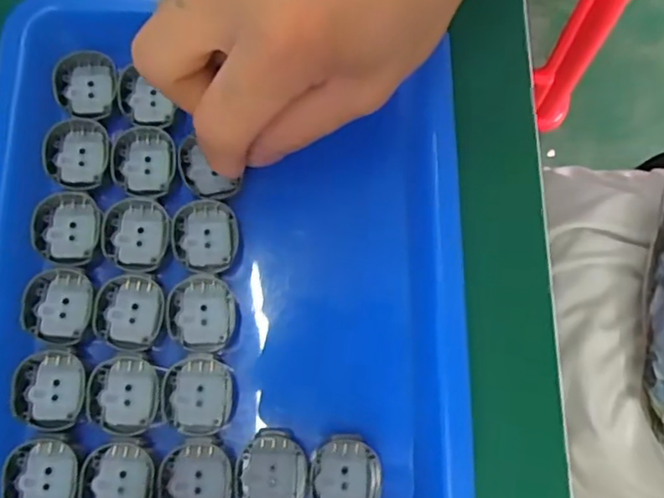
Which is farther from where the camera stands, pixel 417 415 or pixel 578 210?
pixel 578 210

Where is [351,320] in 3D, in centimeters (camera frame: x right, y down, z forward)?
(0.8, 2.9, 24.8)

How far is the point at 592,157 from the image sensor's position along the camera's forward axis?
1.023 m

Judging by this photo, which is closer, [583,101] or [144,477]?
[144,477]

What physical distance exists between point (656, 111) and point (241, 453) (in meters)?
1.020

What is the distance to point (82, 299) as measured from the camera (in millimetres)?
230

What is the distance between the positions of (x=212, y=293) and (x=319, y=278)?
44mm

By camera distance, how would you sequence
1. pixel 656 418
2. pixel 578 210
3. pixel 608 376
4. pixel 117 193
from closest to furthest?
pixel 117 193 → pixel 656 418 → pixel 608 376 → pixel 578 210

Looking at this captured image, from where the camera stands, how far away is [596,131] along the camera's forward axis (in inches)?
40.09

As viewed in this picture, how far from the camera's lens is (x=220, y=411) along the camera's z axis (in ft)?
0.736

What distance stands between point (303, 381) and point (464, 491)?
0.233ft

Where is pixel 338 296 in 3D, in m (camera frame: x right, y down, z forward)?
(0.003, 0.019, 0.251)

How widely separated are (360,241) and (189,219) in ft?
0.228

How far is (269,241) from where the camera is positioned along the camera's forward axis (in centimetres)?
25.2

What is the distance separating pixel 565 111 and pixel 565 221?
0.720 metres

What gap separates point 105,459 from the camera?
216 millimetres

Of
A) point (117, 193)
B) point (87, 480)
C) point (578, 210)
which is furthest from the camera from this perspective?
point (578, 210)

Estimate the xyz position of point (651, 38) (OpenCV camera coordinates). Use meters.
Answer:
(0.530, -0.349, 1.014)

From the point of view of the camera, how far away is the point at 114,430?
21.9cm

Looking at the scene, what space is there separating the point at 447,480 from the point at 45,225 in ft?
0.583

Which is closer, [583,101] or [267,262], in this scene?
[267,262]

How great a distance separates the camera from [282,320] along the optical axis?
0.246m

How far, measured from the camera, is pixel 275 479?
21.9cm
